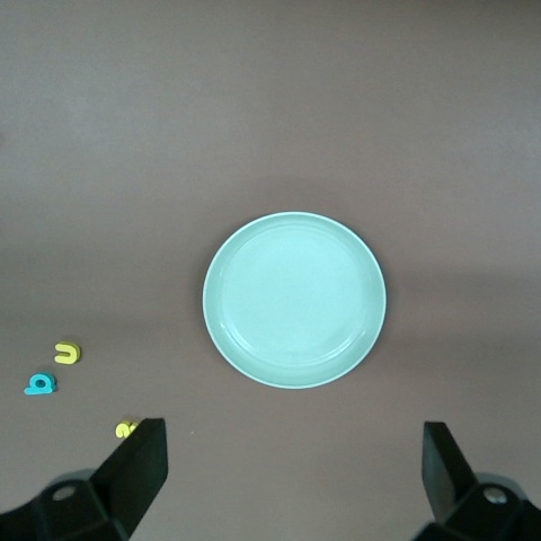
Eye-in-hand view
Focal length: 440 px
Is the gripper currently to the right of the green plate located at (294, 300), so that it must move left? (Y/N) Y
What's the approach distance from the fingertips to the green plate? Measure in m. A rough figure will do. 0.33 meters
